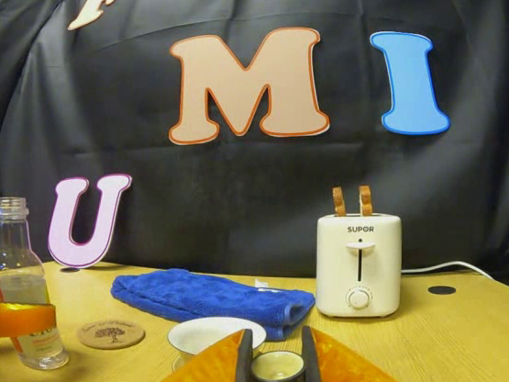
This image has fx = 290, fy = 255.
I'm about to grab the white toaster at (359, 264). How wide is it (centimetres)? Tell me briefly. 12.7 centimetres
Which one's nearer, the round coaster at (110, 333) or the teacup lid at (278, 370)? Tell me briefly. Should be the teacup lid.
